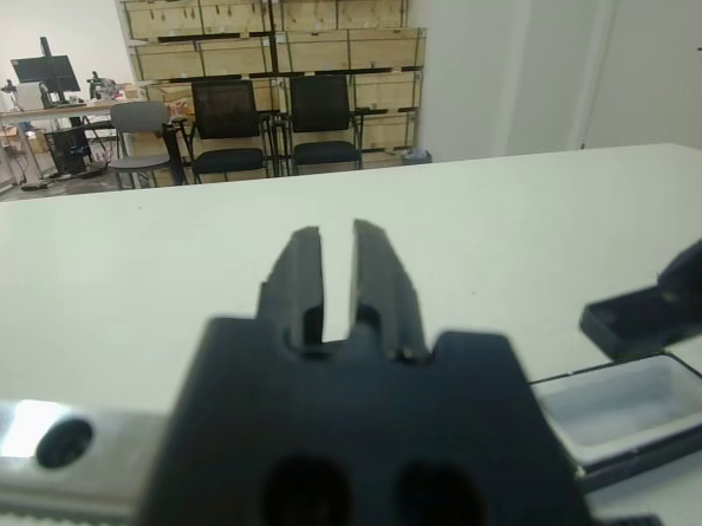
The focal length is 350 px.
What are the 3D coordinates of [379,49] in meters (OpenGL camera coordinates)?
(0.194, 1.443, -2.350)

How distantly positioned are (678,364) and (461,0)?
9.073ft

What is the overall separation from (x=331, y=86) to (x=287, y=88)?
0.350m

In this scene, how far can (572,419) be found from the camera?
0.184 metres

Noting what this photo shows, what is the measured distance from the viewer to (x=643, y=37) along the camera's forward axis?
2.056 metres

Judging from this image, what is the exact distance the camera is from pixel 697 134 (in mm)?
1875

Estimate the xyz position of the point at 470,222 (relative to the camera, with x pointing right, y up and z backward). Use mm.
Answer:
(145, 49, -429)

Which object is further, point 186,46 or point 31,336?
point 186,46

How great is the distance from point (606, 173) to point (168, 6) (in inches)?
106.95

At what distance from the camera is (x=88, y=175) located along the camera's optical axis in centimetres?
301.1

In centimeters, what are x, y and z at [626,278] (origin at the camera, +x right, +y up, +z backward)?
(23.9, -1.3, -31.1)

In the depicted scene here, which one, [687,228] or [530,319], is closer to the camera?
[530,319]

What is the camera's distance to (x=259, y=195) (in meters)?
0.551

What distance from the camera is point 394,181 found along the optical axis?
23.40 inches

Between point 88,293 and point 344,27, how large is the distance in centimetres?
266.4

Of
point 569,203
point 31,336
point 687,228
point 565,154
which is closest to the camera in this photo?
point 31,336

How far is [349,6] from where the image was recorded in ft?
7.748

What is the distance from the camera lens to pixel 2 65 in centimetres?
270.7

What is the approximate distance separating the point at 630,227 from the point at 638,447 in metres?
0.334

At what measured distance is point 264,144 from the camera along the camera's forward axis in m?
2.367

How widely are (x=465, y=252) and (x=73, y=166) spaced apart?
376.4 centimetres

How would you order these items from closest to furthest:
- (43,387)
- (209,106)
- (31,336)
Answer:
(43,387), (31,336), (209,106)

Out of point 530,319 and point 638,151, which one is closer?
point 530,319
